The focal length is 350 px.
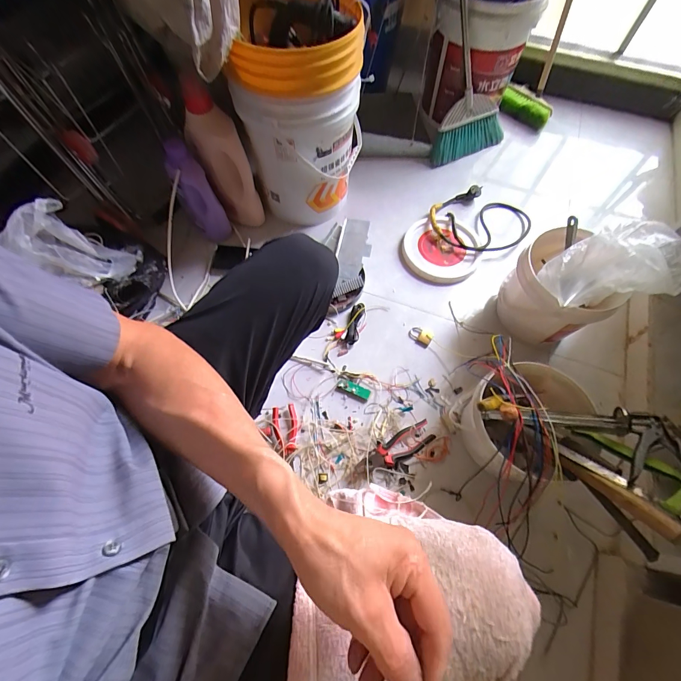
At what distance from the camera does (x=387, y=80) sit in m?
1.268

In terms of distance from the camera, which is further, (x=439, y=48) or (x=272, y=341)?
(x=439, y=48)

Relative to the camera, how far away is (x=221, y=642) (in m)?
0.302

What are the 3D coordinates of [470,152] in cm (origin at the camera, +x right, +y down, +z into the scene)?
(46.0, -66.4, 123.1)

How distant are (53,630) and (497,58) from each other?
1443mm

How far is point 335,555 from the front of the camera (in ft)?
0.761

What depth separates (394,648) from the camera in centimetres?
21.2

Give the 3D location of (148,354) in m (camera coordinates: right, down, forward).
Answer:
(-0.175, 0.012, 0.319)

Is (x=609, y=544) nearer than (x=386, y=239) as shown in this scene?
Yes

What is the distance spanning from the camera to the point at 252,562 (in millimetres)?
364

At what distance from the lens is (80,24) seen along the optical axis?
2.360 feet

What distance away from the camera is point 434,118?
4.393 feet

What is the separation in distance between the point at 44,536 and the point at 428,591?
237 millimetres

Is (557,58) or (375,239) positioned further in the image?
(557,58)

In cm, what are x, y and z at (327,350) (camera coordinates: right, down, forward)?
(-3.3, 2.5, 88.1)

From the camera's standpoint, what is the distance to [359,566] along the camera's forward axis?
22.7cm

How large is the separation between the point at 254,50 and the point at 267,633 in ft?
2.732

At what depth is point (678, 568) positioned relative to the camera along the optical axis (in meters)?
0.571

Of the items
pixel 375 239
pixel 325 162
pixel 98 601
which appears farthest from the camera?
pixel 375 239

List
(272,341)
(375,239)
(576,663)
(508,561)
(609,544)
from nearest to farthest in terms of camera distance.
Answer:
(508,561)
(272,341)
(576,663)
(609,544)
(375,239)

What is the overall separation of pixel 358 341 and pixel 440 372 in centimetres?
21.8

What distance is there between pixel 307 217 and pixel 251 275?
62.4 cm

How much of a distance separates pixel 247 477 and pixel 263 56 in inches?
27.52
